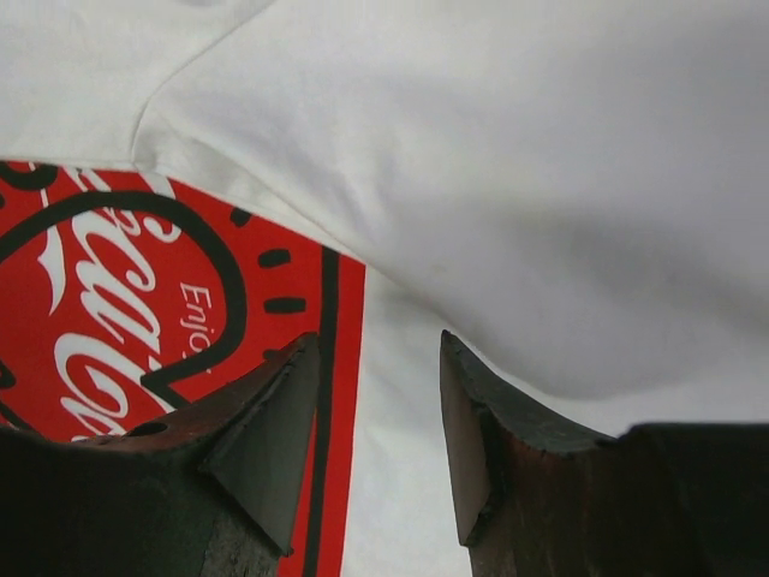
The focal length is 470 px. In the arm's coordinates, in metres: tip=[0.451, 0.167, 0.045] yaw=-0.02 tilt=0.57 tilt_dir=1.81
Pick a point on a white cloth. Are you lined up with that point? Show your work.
White cloth: pixel (546, 165)
Spot straight below the gripper: (393, 312)
Error right in the picture ≈ 0.050 m
Error up in the picture ≈ 0.054 m
Picture right, in the arm's axes = (cos(yaw), sin(yaw)) = (cos(-0.02), sin(-0.02)) = (1.000, -0.020)
Picture up, in the arm's axes = (-sin(yaw), cos(yaw)) = (0.020, 1.000)
Move = error right × picture right + error up × picture up = 0.050 × (1.000, -0.020) + 0.054 × (0.020, 1.000) = (0.051, 0.053) m
New position = tip + move = (0.451, 0.167) + (0.051, 0.053) = (0.502, 0.220) m
Distance to move = √(0.051² + 0.053²) = 0.074 m
Lined up (within 0.02 m)? 0.074 ≥ 0.02, so no
